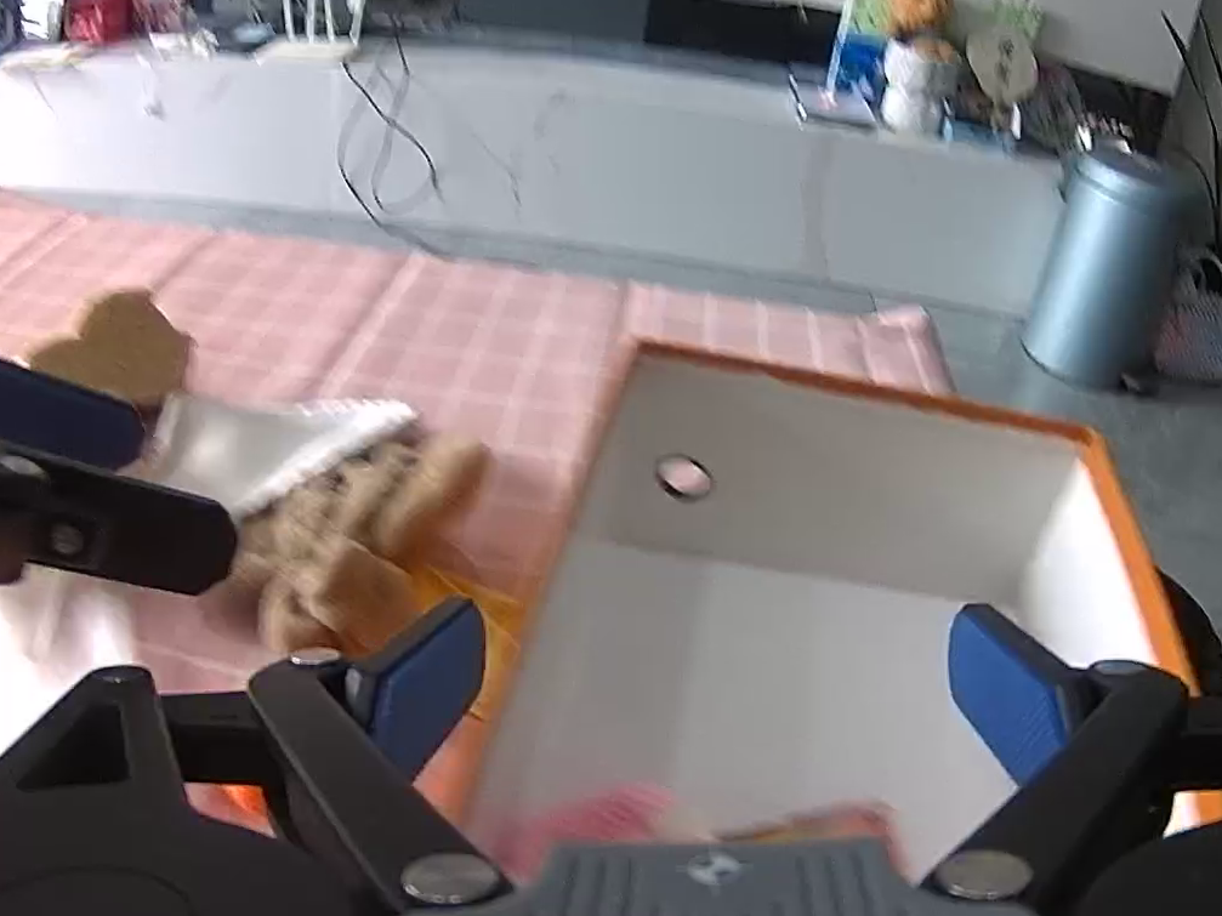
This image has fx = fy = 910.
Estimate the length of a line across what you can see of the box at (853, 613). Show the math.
Actual size ≈ 17.4 cm
Endpoints: (817, 809), (896, 392)
Size in the image = sqrt((896 - 817)^2 + (809 - 392)^2) = 424 px
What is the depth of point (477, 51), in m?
1.630
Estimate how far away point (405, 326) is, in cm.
57.3
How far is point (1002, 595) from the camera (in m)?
0.430
